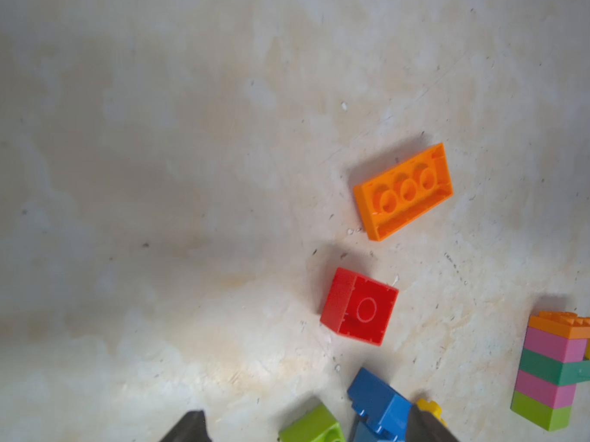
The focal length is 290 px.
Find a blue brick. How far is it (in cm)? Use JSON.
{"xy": [381, 405], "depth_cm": 16.2}
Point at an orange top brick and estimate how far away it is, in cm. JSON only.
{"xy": [407, 190], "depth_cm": 17.2}
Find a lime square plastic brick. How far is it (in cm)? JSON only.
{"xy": [311, 439], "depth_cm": 15.5}
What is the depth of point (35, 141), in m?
0.11
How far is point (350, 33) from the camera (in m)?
0.15
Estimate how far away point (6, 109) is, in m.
0.10
